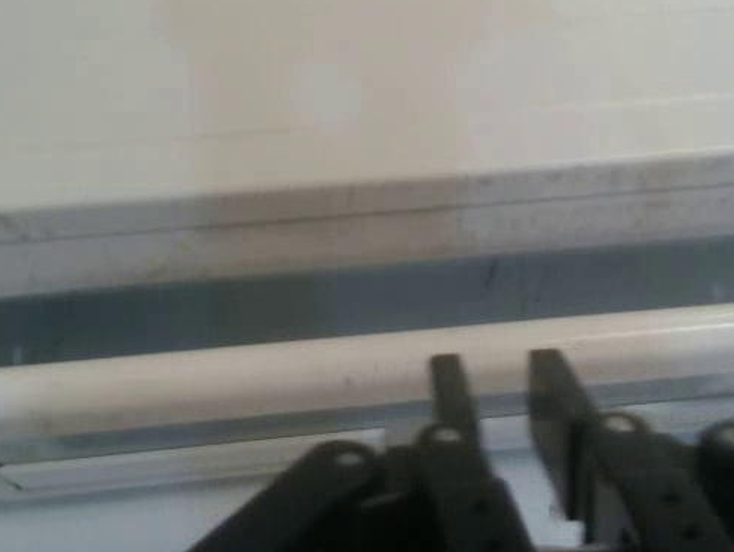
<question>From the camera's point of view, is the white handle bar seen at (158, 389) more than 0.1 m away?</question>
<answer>Yes</answer>
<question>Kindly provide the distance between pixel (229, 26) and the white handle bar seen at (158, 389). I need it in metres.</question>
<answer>0.111</answer>
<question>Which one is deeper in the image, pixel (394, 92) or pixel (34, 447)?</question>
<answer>pixel (34, 447)</answer>
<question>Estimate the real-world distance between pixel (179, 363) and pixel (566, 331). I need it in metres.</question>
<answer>0.107</answer>
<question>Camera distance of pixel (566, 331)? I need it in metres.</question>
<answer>0.254</answer>
